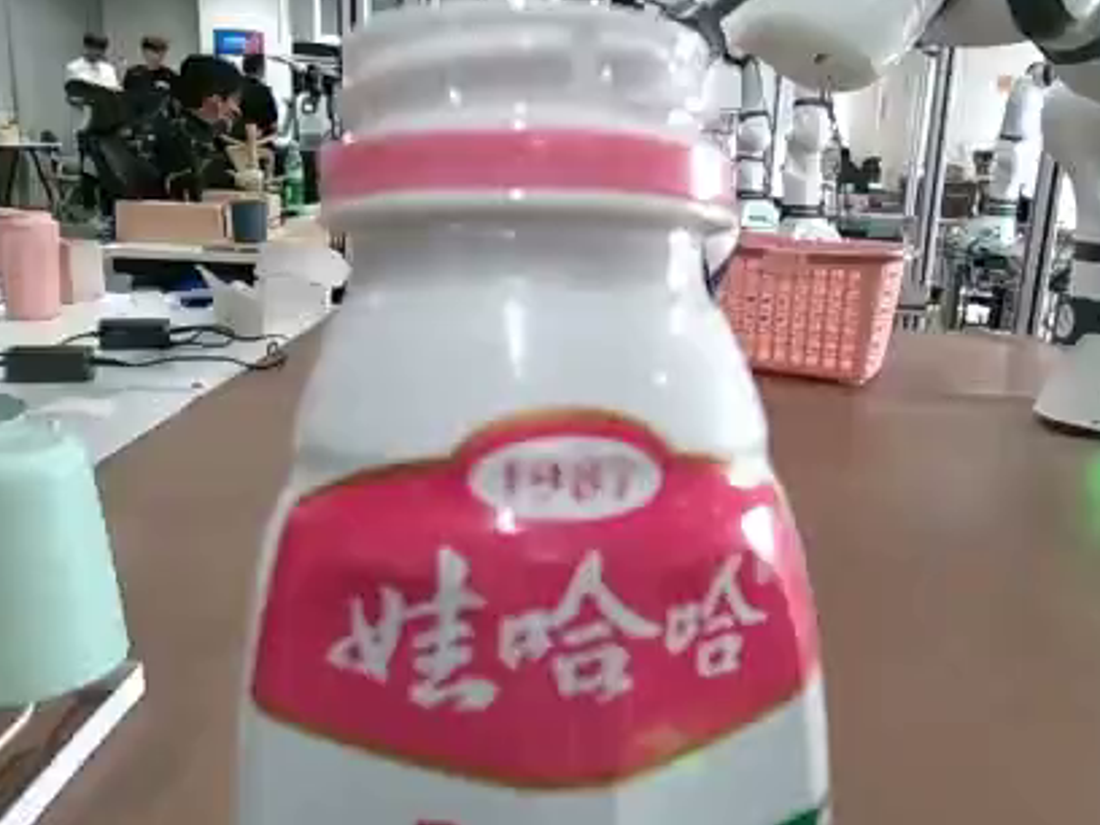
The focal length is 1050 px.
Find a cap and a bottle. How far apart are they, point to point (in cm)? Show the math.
Cap: at (524, 63), depth ~ 8.8 cm
Bottle: at (535, 624), depth ~ 8.1 cm
Offset across the image ~ 4.6 cm
Depth offset = 8.8 - 8.1 = 0.7 cm
Straight-line distance = sqrt(offset across the image**2 + depth offset**2) = sqrt(4.6**2 + 0.7**2) = 4.7 cm
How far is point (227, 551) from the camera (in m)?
0.694
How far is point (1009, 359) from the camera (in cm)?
159.8
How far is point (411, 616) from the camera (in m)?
0.082
